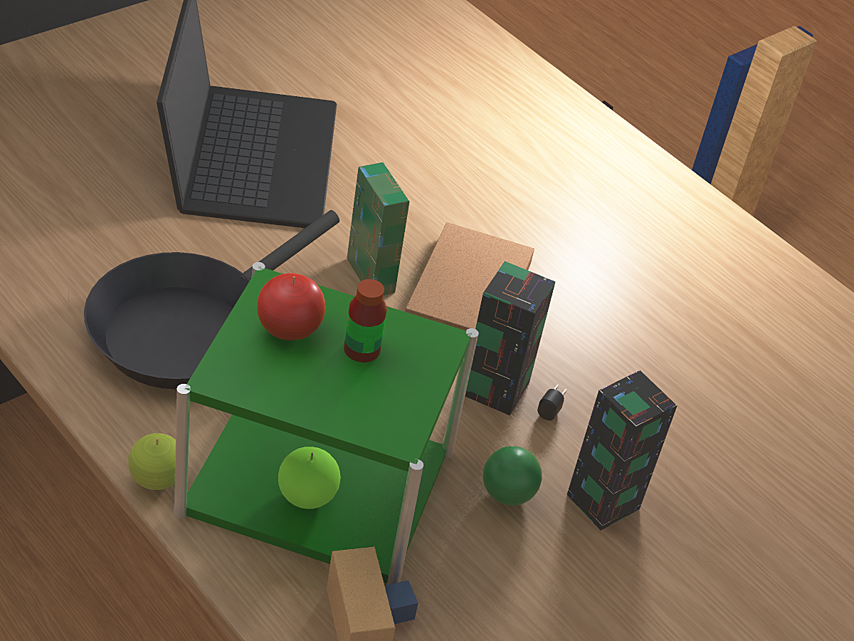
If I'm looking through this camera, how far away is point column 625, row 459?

around 5.9 feet

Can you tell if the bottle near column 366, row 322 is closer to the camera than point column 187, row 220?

yes

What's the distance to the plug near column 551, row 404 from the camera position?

around 6.5 feet

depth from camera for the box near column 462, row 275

around 7.0 feet

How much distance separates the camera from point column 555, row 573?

around 6.0 feet

